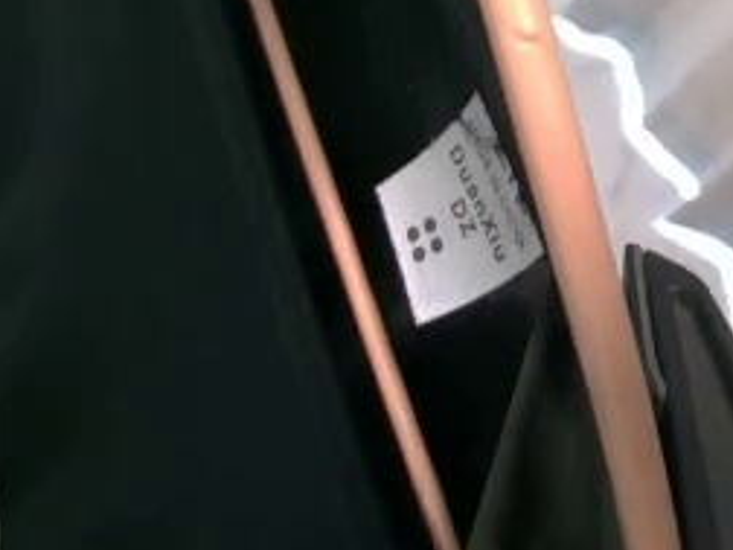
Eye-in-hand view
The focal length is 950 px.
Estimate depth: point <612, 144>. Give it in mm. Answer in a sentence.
In camera coordinates, point <612, 144> has a depth of 1549 millimetres.
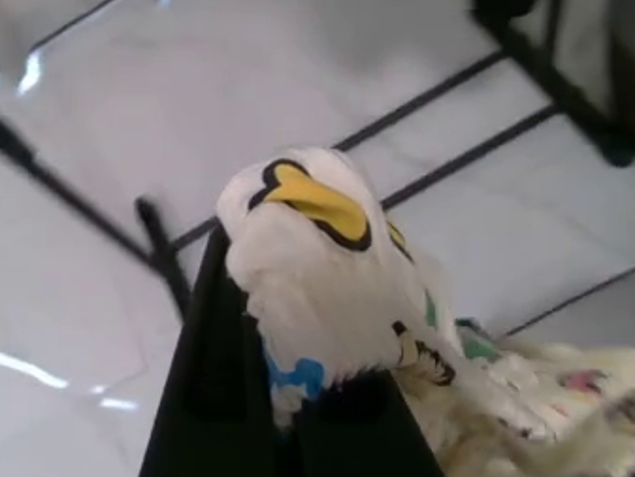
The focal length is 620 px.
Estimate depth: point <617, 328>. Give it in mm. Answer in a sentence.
In camera coordinates, point <617, 328> has a depth of 689 millimetres.
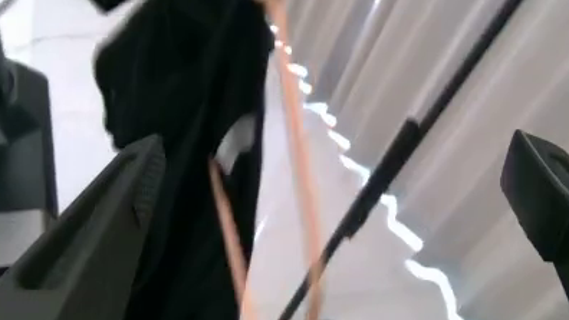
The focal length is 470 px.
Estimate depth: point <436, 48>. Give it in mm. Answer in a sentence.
In camera coordinates, point <436, 48> has a depth of 1559 millimetres.
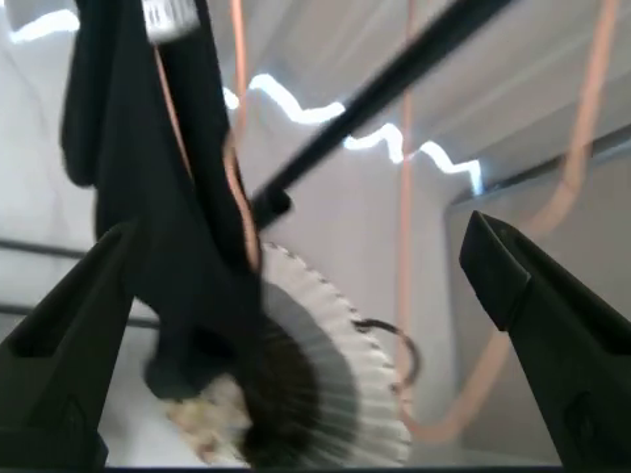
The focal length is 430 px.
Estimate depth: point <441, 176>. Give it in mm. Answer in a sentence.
In camera coordinates, point <441, 176> has a depth of 1583 millimetres.
